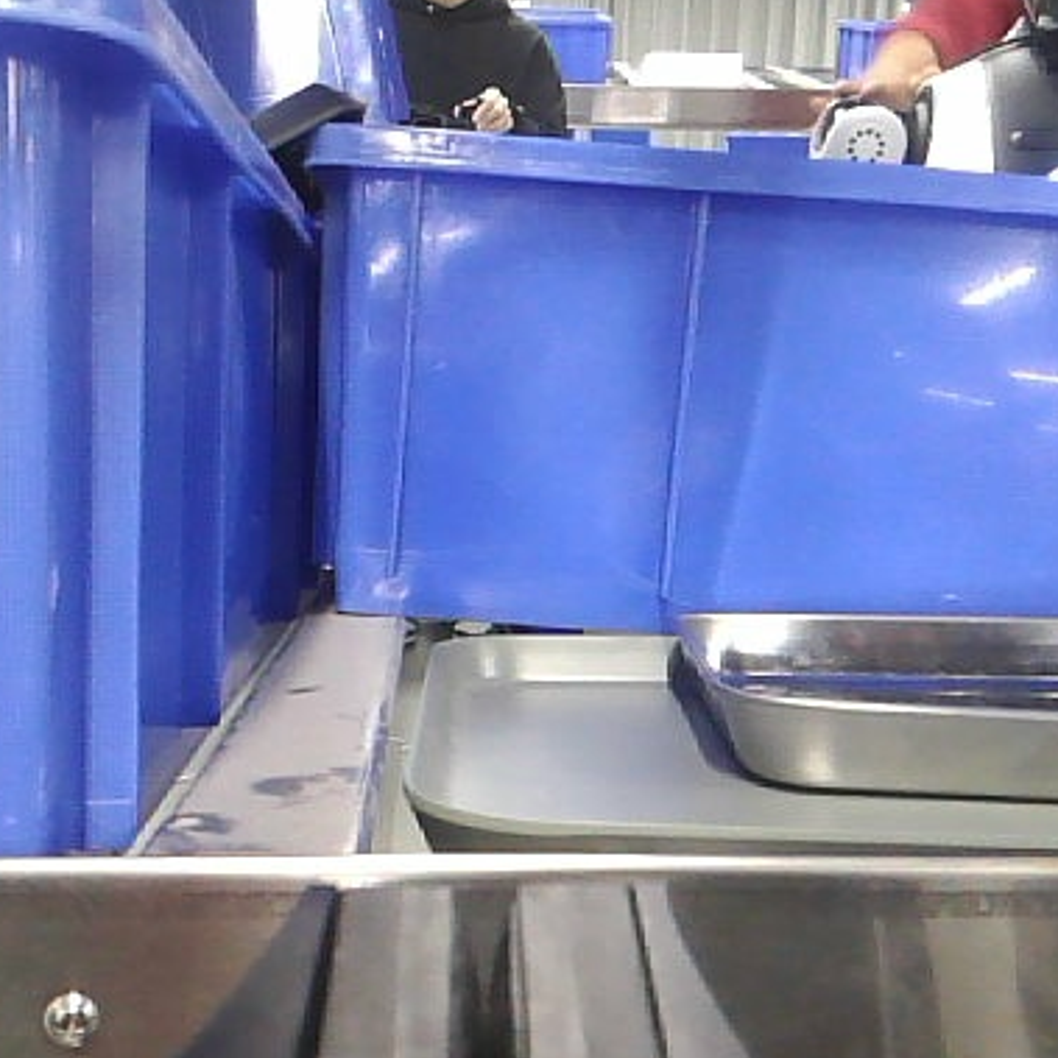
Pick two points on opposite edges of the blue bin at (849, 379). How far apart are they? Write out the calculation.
Real size ~ 16.1 cm
Opposite edges: (835, 608), (863, 165)
Size in the image = sqrt((863 - 835)**2 + (608 - 165)**2) = 444 px
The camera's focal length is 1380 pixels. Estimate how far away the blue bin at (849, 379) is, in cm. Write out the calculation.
Depth = focal length * real size / size in the image = 1380 * 16.1 / 444 = 50.0 cm
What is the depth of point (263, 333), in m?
0.42
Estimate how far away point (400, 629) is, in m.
0.49
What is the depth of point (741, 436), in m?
0.51
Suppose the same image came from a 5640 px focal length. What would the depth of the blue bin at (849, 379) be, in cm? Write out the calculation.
Depth = focal length * real size / size in the image = 5640 * 16.1 / 444 = 204.5 cm
